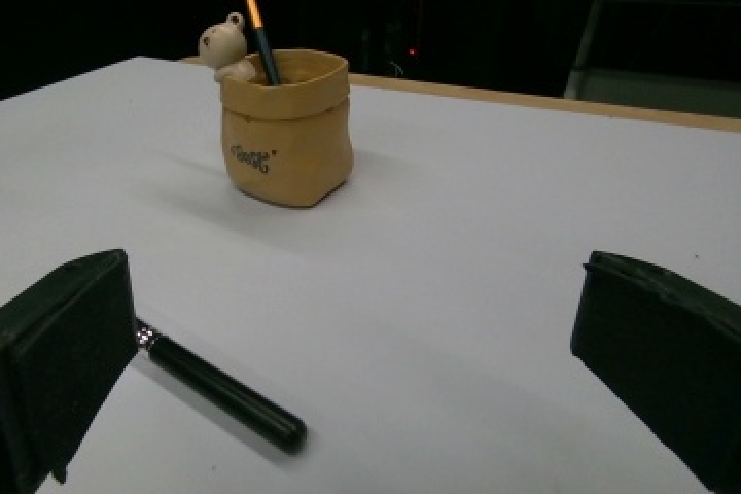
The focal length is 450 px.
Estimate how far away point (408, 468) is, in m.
0.14
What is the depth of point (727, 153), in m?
0.29
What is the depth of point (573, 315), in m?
0.19
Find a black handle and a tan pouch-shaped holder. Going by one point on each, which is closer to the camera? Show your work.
Black handle: at (237, 400), depth: about 15.7 cm
Tan pouch-shaped holder: at (287, 147), depth: about 25.2 cm
Comparison: 15.7 < 25.2
Closer to the camera: black handle
